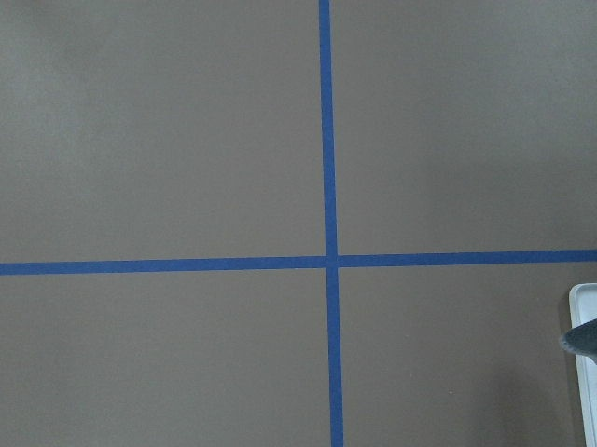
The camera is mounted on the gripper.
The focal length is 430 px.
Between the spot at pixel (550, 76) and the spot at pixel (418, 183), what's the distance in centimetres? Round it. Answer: 16 centimetres
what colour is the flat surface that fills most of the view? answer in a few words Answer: a dull brownish grey
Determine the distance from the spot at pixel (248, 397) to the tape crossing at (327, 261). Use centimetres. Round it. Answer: 13 centimetres
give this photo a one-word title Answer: crossing
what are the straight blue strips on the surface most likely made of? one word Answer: tape
